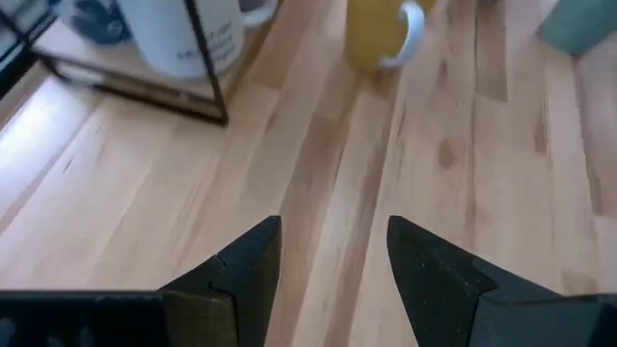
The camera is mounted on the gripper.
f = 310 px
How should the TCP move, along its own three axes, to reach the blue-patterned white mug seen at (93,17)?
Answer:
Left 0.196 m, up 0.093 m, forward 0.195 m
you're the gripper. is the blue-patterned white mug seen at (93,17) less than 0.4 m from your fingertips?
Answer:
Yes
